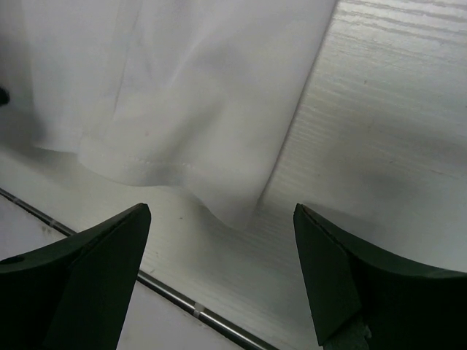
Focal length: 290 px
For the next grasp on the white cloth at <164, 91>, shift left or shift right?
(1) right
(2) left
(2)
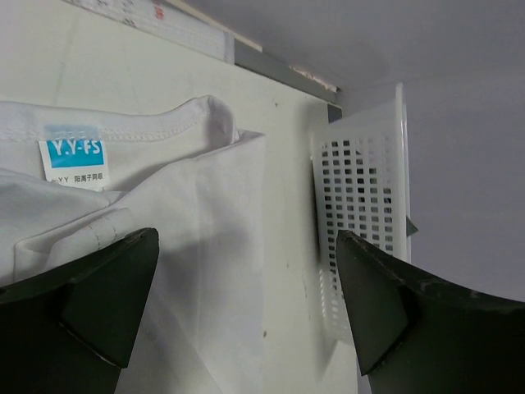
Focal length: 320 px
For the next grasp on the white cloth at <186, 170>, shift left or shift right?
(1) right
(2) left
(2)
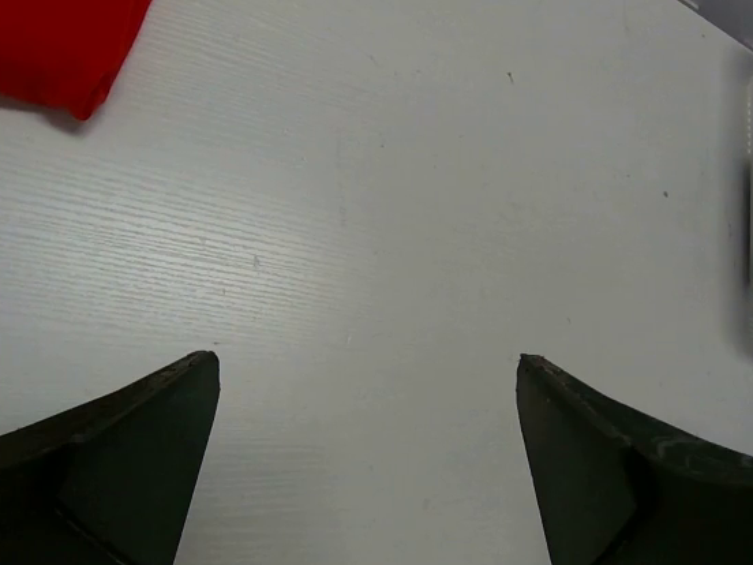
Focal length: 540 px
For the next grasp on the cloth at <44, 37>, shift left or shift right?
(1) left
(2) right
(1)
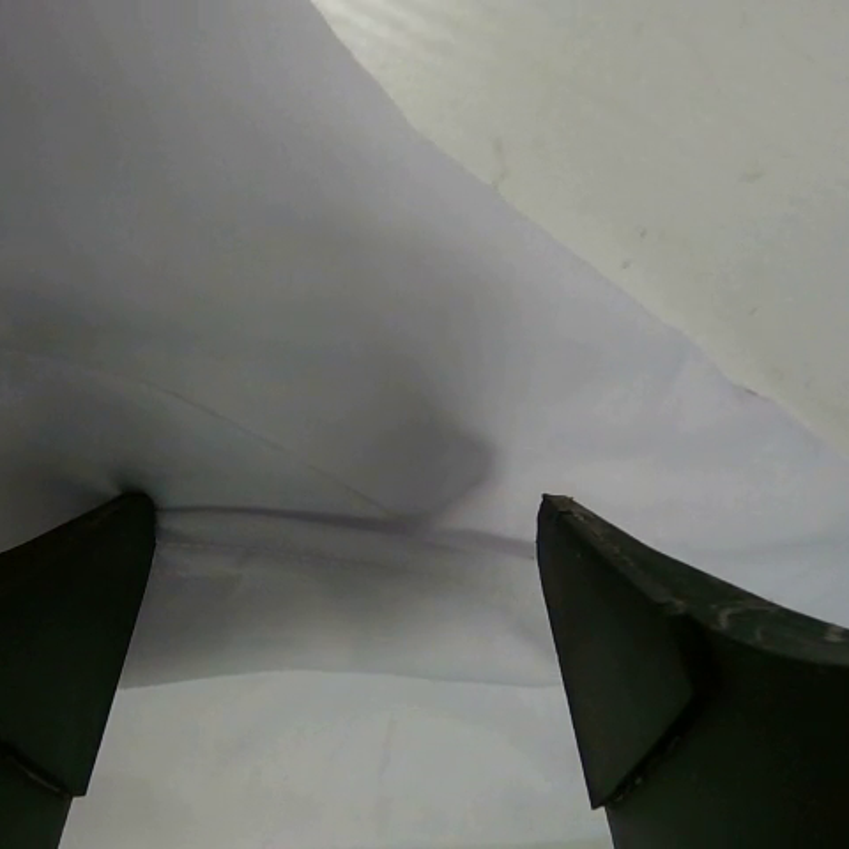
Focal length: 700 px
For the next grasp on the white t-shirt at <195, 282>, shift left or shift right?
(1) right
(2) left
(2)
